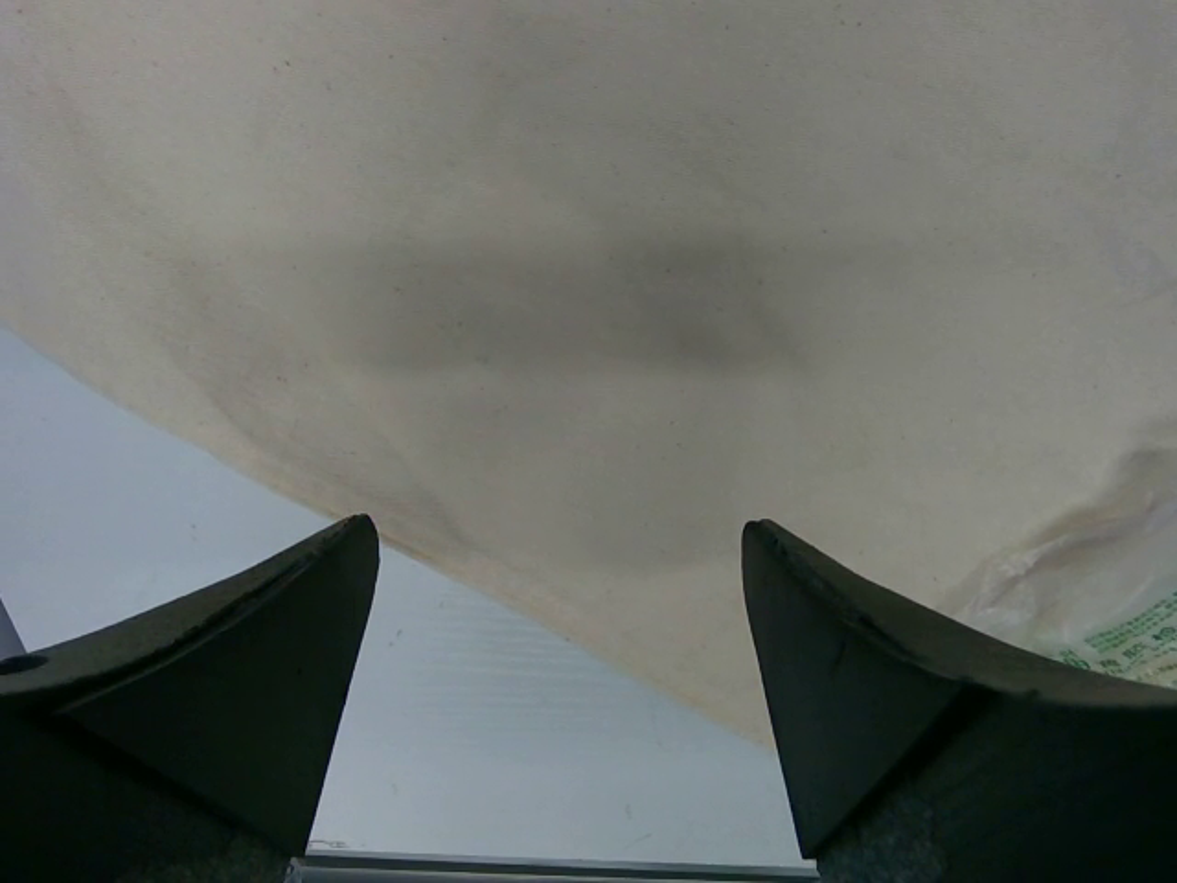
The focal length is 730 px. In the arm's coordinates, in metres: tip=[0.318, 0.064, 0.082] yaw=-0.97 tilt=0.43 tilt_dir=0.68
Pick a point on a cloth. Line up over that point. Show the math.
Cloth: at (571, 289)
Spot straight below the gripper: (577, 414)
Offset right in the image ≈ -0.002 m
Offset up in the image ≈ 0.036 m
Image right, in the arm's axes = (cos(yaw), sin(yaw)) = (cos(-0.97), sin(-0.97)) = (0.565, -0.825)
Image up, in the arm's axes = (-sin(yaw), cos(yaw)) = (0.825, 0.565)
Move = offset right * image right + offset up * image up = -0.002 * (0.565, -0.825) + 0.036 * (0.825, 0.565) = (0.029, 0.022) m
New position = tip + move = (0.318, 0.064) + (0.029, 0.022) = (0.347, 0.086) m
Length of the move = sqrt(0.029^2 + 0.022^2) = 0.036 m
Lined up before moving (within 0.02 m)? 0.036 >= 0.02, so no
